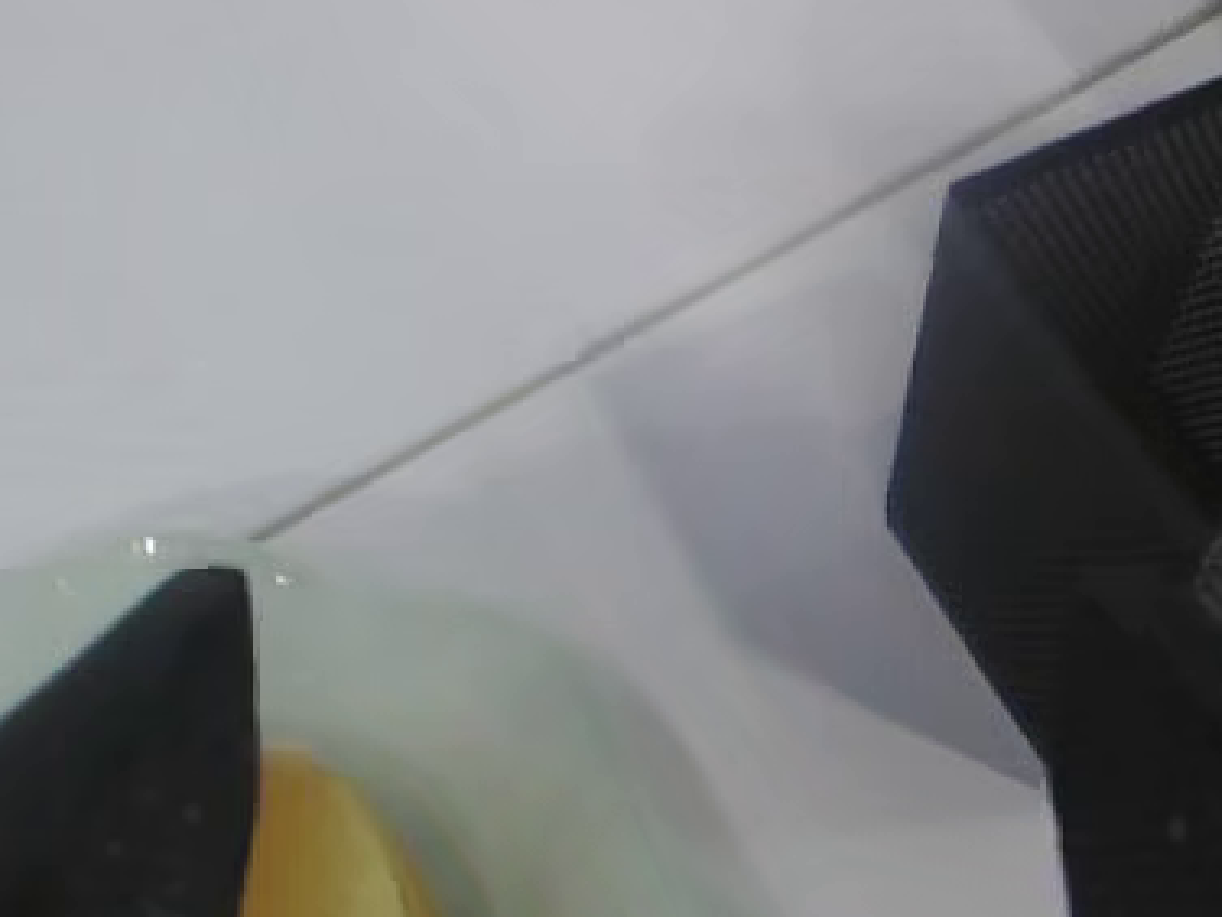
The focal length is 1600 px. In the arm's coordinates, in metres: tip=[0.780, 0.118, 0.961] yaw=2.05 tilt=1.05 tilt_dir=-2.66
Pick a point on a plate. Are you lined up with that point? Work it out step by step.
Plate: at (658, 899)
Going straight down, the gripper lands: below the image
Offset right in the image ≈ 0.001 m
Offset up in the image ≈ 0.032 m
Image right, in the arm's axes = (cos(yaw), sin(yaw)) = (cos(2.05), sin(2.05)) = (-0.461, 0.887)
Image up, in the arm's axes = (-sin(yaw), cos(yaw)) = (-0.887, -0.461)
Move = offset right × image right + offset up × image up = 0.001 × (-0.461, 0.887) + 0.032 × (-0.887, -0.461) = (-0.029, -0.014) m
Target = tip + move = (0.780, 0.118) + (-0.029, -0.014) = (0.751, 0.104) m
Distance to move = √((-0.029)² + (-0.014)²) = 0.032 m
Lined up (within 0.02 m)? 0.032 ≥ 0.02, so no
